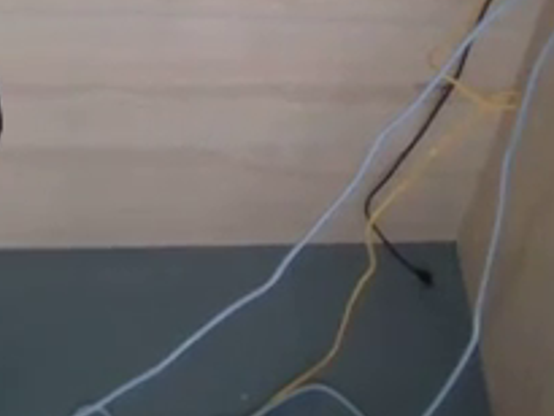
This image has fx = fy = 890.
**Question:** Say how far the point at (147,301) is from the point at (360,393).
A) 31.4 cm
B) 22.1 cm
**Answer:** A

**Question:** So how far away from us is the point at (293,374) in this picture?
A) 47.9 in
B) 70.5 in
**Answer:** A

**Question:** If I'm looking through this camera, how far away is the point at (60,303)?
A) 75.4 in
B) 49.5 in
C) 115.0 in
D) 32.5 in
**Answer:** B

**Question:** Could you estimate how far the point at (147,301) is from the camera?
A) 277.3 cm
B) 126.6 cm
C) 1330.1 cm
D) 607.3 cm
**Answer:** B

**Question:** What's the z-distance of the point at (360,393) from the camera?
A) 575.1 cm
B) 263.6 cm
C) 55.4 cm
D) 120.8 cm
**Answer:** D

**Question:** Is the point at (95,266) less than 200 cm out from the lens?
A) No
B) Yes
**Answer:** B

